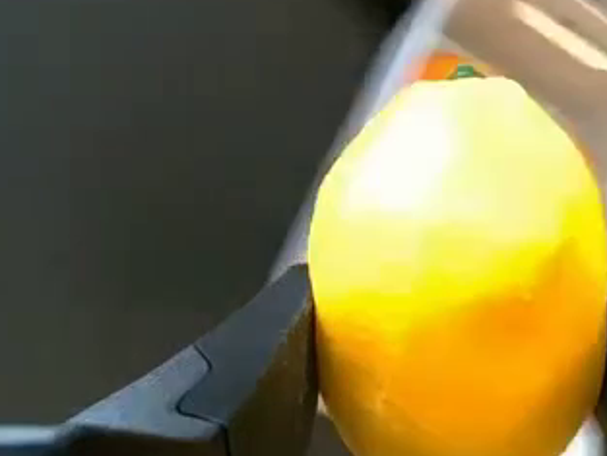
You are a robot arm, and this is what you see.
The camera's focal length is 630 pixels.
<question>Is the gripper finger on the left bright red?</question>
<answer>No, it's dark grey or black</answer>
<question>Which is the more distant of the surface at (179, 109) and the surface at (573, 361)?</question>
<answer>surface at (179, 109)</answer>
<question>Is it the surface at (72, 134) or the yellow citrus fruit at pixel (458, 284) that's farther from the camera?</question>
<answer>surface at (72, 134)</answer>
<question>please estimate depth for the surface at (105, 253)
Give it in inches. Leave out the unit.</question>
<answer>11.8</answer>
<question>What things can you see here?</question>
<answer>A yellow fruit-like object, a dark gripper finger, a blurry background with a bit of orange and green</answer>
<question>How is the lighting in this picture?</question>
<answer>Strong light falls from above, washing out the top of the scene's main object while the left background stays dark.</answer>
